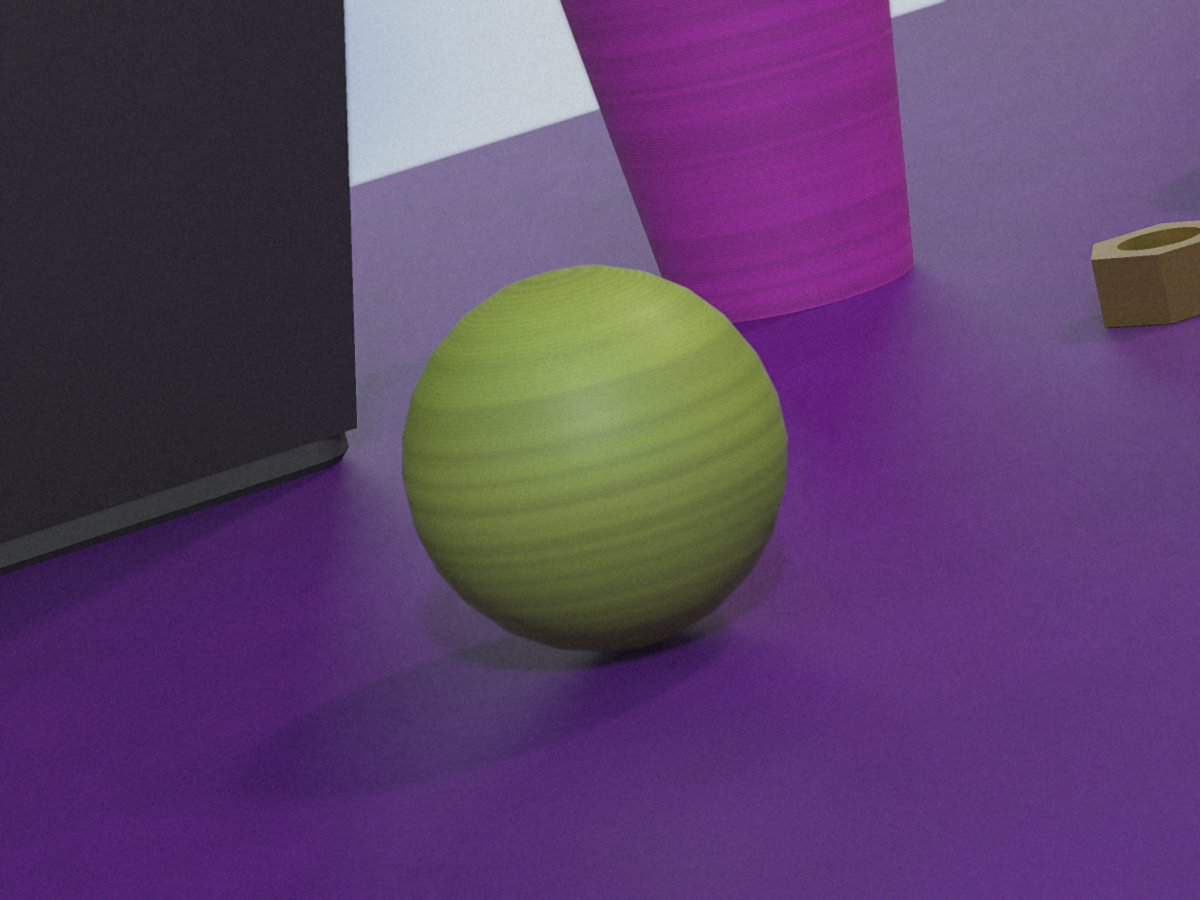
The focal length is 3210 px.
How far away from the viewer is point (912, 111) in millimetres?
949

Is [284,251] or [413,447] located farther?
[284,251]

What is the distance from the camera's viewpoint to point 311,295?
622 millimetres

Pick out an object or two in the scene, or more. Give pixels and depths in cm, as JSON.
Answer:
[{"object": "ball", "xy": [594, 458], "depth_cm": 44.4}]

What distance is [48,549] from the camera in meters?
0.628

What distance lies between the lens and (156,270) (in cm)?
59.9

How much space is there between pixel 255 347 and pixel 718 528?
0.192 m

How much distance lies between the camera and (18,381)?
599 millimetres

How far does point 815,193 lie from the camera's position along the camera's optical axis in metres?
0.687

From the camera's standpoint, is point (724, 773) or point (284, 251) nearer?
point (724, 773)

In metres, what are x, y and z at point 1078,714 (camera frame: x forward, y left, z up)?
(0.400, -0.060, -0.033)

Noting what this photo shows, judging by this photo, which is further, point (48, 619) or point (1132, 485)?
point (48, 619)

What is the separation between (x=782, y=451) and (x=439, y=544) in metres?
0.051

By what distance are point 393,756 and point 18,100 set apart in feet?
0.545

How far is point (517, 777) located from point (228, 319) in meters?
0.207

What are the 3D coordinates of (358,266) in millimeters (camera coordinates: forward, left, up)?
(911, 69, 52)

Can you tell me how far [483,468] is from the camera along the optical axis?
0.449 meters

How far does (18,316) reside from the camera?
59.0 cm
